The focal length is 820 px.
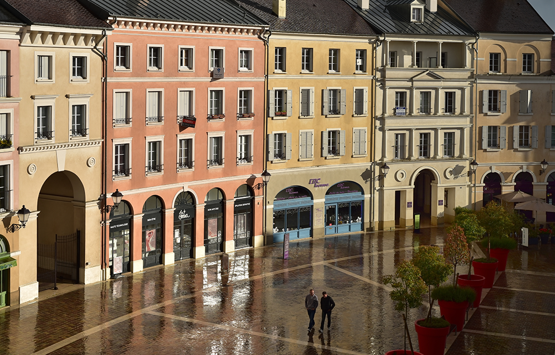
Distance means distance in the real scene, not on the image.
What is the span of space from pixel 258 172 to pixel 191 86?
838 centimetres

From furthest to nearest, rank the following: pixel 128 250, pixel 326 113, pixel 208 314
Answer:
1. pixel 326 113
2. pixel 128 250
3. pixel 208 314

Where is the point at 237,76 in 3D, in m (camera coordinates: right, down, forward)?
(-2.68, -6.83, 55.45)

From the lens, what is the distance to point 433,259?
35020 mm

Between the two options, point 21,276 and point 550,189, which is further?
point 550,189

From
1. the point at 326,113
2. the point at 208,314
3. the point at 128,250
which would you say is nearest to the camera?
the point at 208,314

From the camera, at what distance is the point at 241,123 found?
184 ft

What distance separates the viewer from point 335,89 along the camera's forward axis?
60635mm

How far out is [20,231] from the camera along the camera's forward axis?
4222cm

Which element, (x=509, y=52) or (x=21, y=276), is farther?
(x=509, y=52)

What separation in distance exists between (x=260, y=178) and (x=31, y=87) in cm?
1923

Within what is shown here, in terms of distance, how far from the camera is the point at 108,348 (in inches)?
1426

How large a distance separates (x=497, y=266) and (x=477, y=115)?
19858 millimetres

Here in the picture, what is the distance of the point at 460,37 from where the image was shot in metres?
64.3

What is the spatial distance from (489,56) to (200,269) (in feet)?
99.6

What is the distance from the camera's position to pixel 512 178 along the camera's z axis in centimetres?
6667

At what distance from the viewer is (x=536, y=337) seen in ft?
125

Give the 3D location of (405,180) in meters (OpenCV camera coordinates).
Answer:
(10.06, 0.24, 64.31)

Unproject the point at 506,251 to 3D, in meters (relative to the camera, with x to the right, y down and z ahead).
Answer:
(13.95, 4.54, 49.92)

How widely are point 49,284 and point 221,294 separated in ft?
32.1

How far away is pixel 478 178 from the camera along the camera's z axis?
217 feet

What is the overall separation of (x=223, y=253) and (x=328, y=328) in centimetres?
1734

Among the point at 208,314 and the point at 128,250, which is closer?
the point at 208,314
